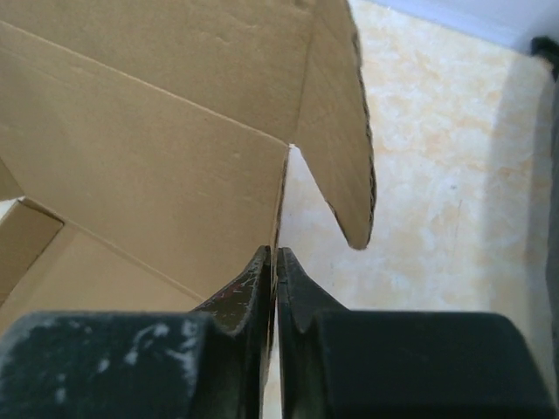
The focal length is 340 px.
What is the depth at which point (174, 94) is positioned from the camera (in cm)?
15.2

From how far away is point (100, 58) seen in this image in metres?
0.16

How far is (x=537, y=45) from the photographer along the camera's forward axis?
439 mm

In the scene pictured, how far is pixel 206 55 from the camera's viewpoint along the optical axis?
0.431ft

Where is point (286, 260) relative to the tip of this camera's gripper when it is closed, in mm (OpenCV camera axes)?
(6, -3, -25)

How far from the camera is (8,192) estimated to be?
29.6 centimetres

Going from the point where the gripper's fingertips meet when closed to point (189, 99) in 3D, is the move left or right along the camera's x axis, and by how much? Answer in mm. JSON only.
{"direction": "left", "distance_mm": 36}

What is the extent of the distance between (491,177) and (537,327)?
0.16 metres

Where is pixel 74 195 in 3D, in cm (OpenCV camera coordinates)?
(-16.6, -1.3, 27.5)

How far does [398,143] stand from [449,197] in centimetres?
8.3

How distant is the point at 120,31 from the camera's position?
14.1 cm

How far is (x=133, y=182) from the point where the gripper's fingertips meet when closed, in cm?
12.2

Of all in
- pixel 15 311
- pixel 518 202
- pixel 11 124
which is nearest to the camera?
pixel 11 124

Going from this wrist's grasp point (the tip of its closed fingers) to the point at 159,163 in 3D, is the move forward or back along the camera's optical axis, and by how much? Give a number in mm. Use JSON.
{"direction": "forward", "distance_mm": 45}

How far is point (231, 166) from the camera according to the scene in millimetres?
169

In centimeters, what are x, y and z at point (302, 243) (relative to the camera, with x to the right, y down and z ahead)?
(2.4, 3.3, 36.1)

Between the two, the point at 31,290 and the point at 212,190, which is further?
the point at 31,290

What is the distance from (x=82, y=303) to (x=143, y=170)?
0.21 m

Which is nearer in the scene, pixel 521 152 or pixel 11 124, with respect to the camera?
pixel 11 124

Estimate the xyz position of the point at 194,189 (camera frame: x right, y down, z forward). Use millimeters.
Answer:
(-49, -13, 197)

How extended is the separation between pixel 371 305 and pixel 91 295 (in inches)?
11.00

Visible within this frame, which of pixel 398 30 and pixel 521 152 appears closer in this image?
pixel 521 152

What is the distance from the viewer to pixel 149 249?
287 millimetres

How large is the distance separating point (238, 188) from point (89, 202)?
16.0 centimetres

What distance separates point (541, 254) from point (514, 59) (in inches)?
10.04

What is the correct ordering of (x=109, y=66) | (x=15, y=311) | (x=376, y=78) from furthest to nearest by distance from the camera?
(x=376, y=78) > (x=15, y=311) > (x=109, y=66)

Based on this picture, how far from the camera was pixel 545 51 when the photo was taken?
434mm
